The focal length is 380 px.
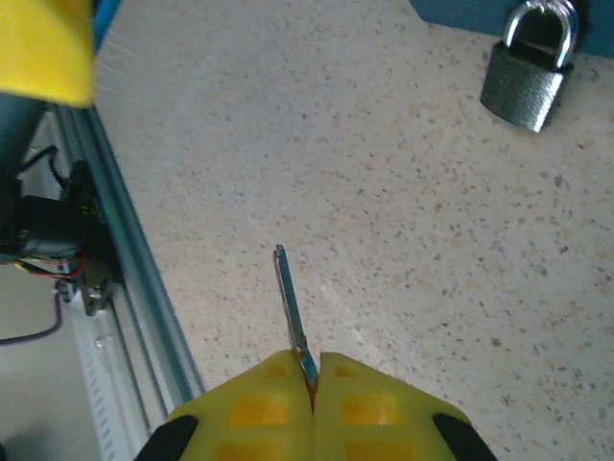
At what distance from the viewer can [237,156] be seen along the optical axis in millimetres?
292

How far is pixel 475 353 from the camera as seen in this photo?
0.556ft

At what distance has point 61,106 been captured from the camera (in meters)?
0.57

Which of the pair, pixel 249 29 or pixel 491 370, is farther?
pixel 249 29

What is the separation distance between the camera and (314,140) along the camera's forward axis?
0.24m

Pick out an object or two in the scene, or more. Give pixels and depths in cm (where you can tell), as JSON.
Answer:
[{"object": "key", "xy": [293, 303]}, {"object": "padlock", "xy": [531, 78], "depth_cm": 14.5}]

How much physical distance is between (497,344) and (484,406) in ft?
0.09

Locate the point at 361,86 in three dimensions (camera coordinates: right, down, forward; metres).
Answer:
(0.032, -0.090, 0.228)

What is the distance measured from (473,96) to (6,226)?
0.39m

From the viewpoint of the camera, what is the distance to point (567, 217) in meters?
0.15

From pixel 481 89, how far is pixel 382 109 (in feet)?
0.18

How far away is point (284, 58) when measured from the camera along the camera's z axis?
273 millimetres

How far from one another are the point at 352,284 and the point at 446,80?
0.12 m

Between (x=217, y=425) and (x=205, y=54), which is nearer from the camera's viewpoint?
(x=217, y=425)

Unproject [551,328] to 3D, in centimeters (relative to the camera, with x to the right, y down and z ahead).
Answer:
(10.0, 3.9, 15.3)

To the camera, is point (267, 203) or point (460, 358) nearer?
point (460, 358)

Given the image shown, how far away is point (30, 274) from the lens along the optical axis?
1.840 ft

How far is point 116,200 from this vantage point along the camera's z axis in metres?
0.41
